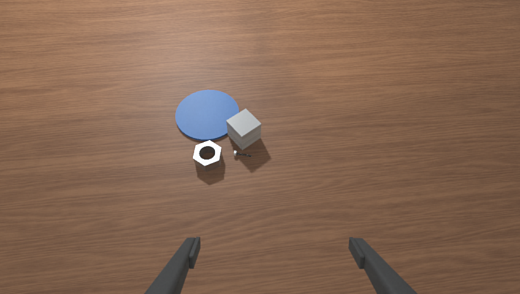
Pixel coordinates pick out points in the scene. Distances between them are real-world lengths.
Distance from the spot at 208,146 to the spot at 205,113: 65 millimeters
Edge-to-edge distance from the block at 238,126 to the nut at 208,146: 25 millimeters
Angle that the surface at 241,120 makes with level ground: 0°
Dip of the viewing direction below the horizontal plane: 58°
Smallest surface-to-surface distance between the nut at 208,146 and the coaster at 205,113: 11 millimeters
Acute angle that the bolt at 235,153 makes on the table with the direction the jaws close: 10°
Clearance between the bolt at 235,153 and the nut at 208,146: 16 millimeters
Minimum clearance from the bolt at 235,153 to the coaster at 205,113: 30 millimeters
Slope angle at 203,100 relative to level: 0°
